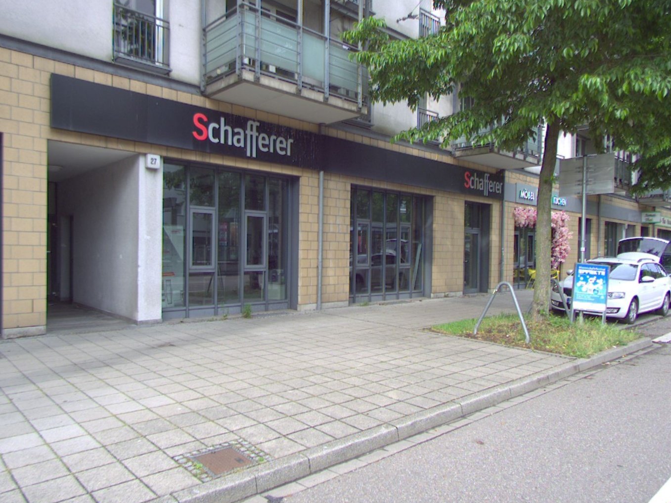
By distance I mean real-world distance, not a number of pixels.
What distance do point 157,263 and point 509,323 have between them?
718cm

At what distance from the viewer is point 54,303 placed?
1122 centimetres

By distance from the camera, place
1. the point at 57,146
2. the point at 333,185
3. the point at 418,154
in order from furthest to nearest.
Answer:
the point at 418,154
the point at 333,185
the point at 57,146

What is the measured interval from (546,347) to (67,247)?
11.1m

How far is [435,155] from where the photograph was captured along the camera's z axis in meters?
14.8

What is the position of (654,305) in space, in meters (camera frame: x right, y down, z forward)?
(7.92, 1.31, 12.95)

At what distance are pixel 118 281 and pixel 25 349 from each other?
2.94 meters

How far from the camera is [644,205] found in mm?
29140

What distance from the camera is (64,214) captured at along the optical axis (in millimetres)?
11911

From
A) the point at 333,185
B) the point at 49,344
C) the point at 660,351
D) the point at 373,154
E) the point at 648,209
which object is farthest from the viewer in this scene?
the point at 648,209

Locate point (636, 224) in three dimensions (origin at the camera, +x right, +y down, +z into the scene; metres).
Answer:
(16.67, -1.45, 28.87)

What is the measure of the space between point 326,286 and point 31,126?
22.4ft

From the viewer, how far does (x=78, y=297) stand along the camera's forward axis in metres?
10.9

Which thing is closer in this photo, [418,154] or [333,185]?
[333,185]

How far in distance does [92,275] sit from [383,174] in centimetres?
744

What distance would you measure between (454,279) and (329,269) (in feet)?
17.7

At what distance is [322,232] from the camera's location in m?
11.4

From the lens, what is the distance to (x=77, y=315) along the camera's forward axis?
936 centimetres

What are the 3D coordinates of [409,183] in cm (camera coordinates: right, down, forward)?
(201, -181, 1385)

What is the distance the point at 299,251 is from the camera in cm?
1111

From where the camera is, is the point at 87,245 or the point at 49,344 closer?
the point at 49,344

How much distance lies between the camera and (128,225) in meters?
8.80

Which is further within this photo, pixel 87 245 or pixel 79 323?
pixel 87 245
